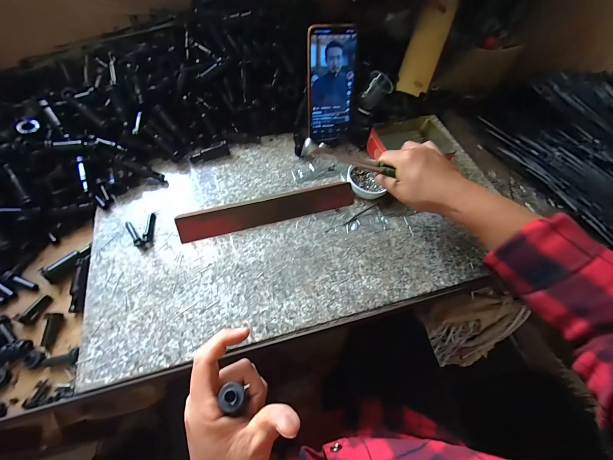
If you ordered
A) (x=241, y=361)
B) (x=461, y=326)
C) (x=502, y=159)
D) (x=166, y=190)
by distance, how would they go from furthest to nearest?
(x=461, y=326), (x=502, y=159), (x=166, y=190), (x=241, y=361)

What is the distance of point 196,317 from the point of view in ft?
1.090

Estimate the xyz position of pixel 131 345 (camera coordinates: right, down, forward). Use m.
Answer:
(-0.198, 0.130, 0.311)

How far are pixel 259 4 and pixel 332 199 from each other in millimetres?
374

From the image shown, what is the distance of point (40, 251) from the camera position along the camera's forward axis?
386 mm

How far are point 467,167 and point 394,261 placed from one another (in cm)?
27.0

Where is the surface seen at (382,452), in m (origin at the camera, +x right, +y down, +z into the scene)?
(0.073, 0.214, 0.266)

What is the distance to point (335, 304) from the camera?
13.92 inches

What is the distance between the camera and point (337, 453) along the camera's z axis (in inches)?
10.65

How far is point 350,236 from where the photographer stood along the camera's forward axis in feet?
1.353

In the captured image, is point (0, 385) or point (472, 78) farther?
point (472, 78)

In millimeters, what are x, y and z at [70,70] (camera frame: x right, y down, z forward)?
(-449, -304, 527)

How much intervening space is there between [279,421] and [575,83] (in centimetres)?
81.4

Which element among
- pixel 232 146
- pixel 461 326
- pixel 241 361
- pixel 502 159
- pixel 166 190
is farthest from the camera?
pixel 461 326

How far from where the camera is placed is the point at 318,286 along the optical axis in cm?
36.6

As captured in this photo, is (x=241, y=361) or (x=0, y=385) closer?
(x=241, y=361)

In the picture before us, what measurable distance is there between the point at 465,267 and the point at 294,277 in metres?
0.248

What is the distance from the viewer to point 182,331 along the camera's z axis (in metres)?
0.322

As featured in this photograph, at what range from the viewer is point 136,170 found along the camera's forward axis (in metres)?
0.425

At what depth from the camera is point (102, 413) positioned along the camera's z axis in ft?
1.980

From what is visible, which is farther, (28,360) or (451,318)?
(451,318)

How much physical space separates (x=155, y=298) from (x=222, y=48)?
438 millimetres

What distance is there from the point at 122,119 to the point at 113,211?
154mm
